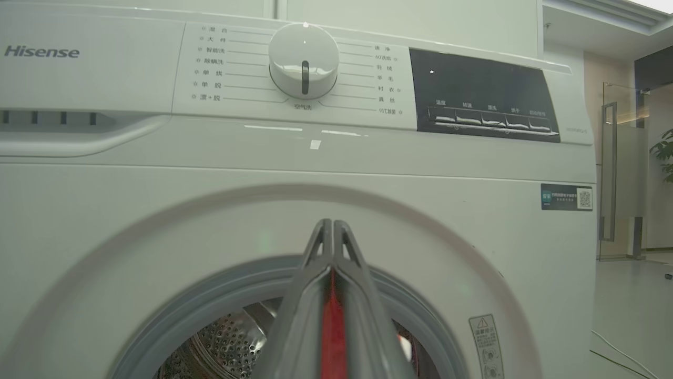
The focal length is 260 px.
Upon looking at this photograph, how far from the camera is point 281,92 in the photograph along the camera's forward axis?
17.2cm

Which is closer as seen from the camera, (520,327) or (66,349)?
(66,349)

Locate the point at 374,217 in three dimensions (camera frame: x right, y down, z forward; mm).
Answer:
(29, 26, 189)

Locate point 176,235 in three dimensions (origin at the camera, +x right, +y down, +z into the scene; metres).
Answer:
(-0.103, 0.034, 0.165)

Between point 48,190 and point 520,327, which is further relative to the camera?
point 520,327

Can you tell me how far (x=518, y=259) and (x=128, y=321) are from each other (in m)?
0.291

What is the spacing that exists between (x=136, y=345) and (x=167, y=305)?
3.3 cm

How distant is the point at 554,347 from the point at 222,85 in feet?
1.135

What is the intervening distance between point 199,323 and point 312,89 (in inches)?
6.74

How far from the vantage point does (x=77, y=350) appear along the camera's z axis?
0.517 feet

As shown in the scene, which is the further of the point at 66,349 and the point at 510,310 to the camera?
the point at 510,310

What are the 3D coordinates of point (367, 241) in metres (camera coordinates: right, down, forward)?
(0.023, 0.043, 0.190)

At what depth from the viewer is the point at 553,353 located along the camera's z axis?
219 millimetres

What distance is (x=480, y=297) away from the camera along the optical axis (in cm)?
21.3

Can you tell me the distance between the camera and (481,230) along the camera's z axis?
0.659 feet

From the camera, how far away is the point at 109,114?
0.151 metres

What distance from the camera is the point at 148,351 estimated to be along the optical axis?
0.162 m

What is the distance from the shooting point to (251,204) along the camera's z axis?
0.172 meters

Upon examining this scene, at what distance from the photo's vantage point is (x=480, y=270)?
8.24 inches

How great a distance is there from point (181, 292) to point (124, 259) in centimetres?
4.2

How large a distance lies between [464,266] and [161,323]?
0.735 feet
